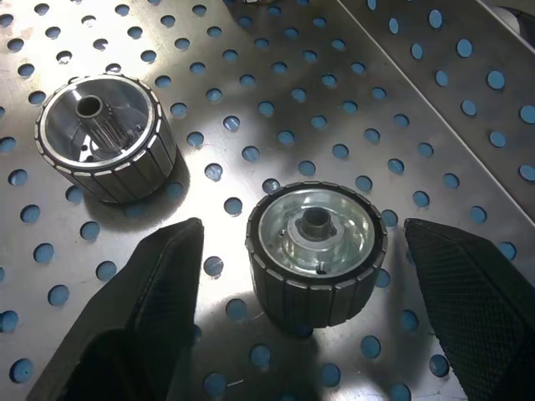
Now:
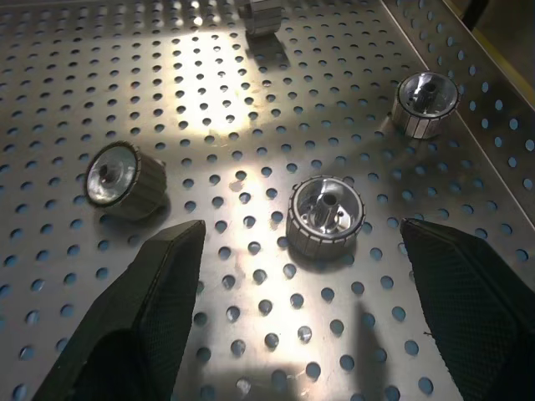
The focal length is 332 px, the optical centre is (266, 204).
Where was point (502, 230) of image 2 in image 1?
[379, 96]
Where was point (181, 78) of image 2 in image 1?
out of view
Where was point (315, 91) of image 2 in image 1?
out of view
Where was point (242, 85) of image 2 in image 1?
out of view
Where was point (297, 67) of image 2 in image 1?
out of view
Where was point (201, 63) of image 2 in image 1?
out of view
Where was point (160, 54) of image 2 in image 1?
out of view
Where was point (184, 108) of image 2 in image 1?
out of view
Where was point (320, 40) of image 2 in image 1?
out of view
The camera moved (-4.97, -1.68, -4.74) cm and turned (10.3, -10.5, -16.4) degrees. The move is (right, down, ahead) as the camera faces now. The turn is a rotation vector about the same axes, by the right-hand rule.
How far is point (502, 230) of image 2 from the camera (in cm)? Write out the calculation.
Match in image 1: (379, 96)
Lens distortion: too large to triangulate
Depth: about 17.6 cm
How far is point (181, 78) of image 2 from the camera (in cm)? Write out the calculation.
Match in image 1: out of view, so can't triangulate
Depth: about 23.7 cm
